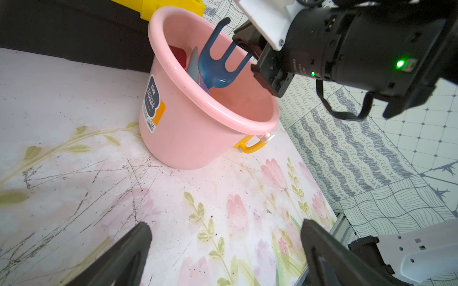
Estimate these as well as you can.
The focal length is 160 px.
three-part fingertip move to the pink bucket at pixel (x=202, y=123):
left 2.8 cm; up 1.6 cm; forward 12.0 cm
